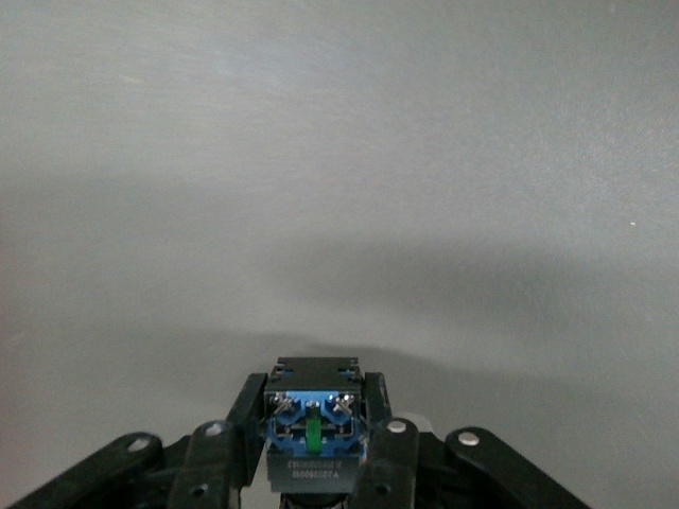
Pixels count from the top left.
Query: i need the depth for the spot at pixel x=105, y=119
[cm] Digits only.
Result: 18.3
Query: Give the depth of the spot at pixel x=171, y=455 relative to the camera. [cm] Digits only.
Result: 11.4
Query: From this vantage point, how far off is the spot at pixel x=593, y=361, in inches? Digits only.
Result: 7.7
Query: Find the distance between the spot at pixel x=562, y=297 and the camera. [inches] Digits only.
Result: 7.5
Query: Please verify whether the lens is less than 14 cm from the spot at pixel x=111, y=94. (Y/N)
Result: N.
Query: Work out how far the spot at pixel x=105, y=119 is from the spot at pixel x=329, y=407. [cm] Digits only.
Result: 15.8
